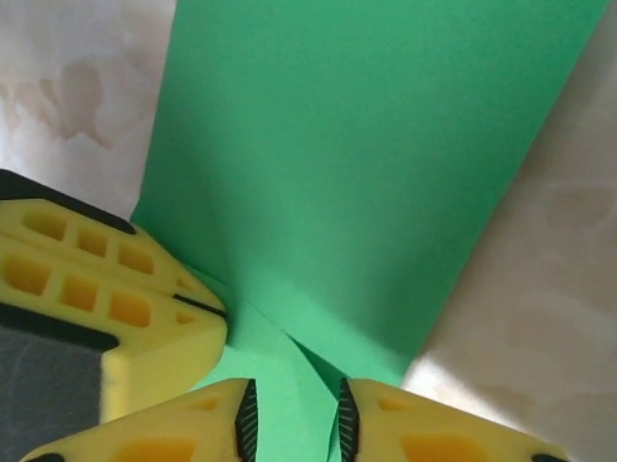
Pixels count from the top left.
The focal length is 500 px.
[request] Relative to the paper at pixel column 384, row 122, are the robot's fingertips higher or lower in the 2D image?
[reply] lower
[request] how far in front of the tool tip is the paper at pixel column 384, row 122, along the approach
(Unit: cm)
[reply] approx. 2.8 cm
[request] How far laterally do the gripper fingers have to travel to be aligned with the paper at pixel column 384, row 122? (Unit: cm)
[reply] right by 1.7 cm
